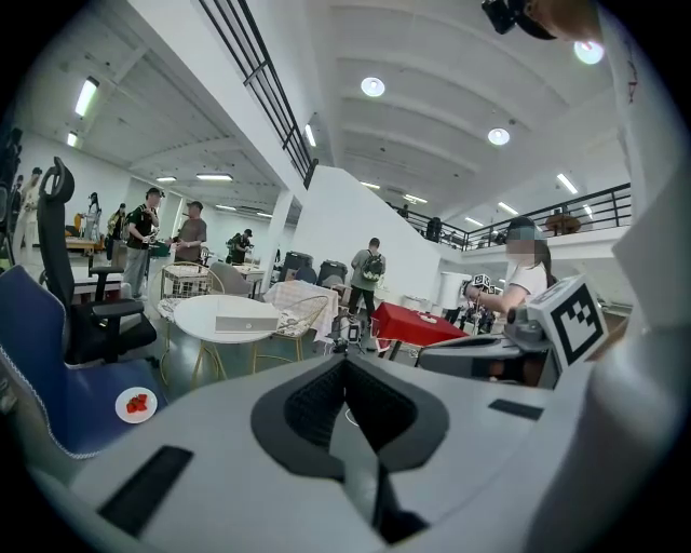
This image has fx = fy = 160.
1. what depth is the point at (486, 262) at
~442 cm.
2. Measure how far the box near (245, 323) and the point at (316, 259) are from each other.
~364 cm.
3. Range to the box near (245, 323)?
~55 cm.
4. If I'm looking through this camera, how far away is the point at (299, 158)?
~346 cm.
